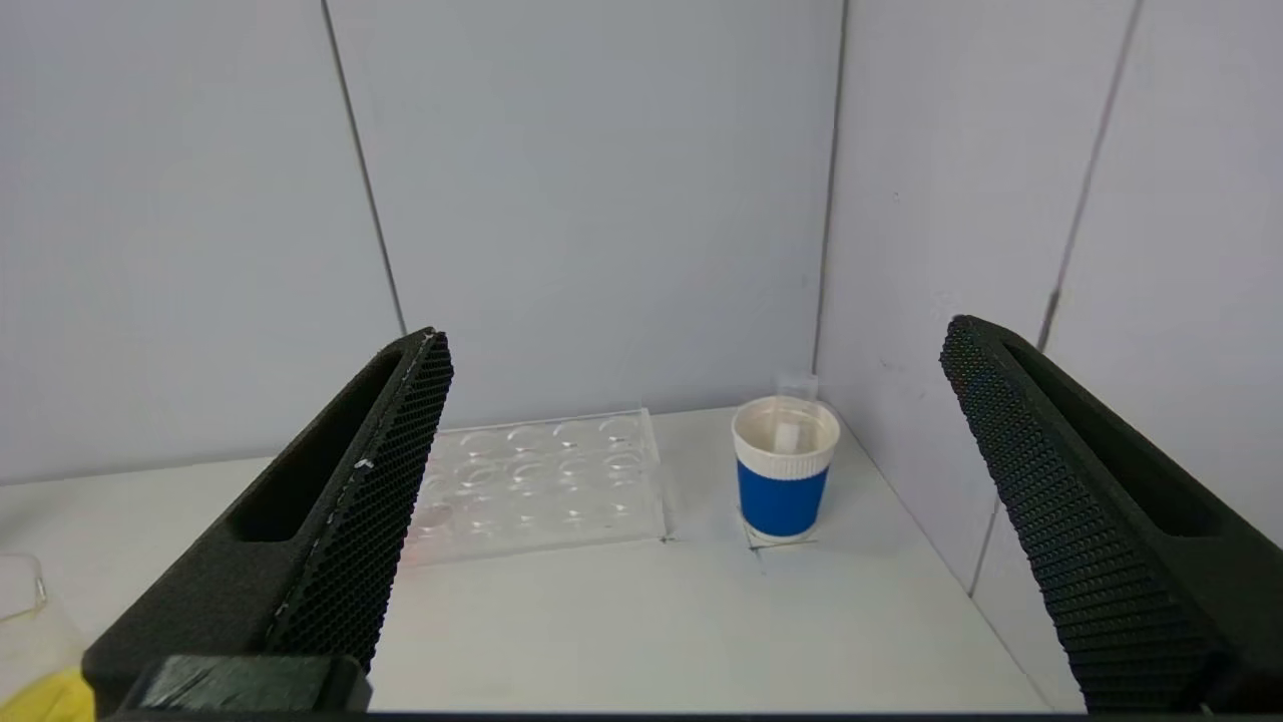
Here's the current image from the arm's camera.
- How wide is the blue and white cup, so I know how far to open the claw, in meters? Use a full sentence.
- A gripper closing on the blue and white cup needs an opening of about 0.063 meters.
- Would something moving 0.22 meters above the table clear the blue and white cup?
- yes
